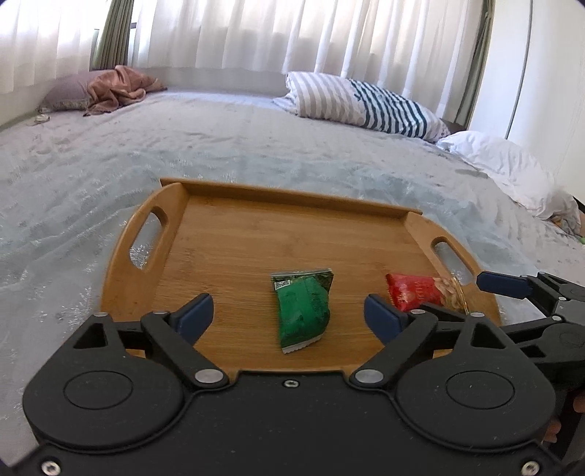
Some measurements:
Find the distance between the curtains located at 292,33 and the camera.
The curtains located at 292,33 sits about 1266 mm away.
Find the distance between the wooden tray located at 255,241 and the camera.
The wooden tray located at 255,241 sits about 278 mm away.
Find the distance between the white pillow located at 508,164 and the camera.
The white pillow located at 508,164 sits about 910 mm away.
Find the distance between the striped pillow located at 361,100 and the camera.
The striped pillow located at 361,100 sits about 1140 mm away.
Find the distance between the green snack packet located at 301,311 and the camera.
The green snack packet located at 301,311 sits about 189 mm away.
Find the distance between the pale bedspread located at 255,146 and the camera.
The pale bedspread located at 255,146 sits about 569 mm away.
